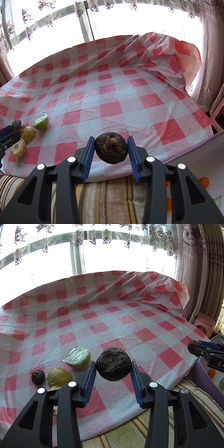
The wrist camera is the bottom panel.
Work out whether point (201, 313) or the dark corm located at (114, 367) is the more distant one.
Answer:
Point (201, 313).
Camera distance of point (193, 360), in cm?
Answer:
Roughly 22.9 centimetres.
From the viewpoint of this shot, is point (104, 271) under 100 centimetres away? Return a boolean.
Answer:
True
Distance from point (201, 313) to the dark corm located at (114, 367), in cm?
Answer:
Roughly 147.3 centimetres.
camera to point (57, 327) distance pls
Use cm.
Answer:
Roughly 38.8 centimetres.
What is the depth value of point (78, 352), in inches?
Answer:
Roughly 9.3 inches.
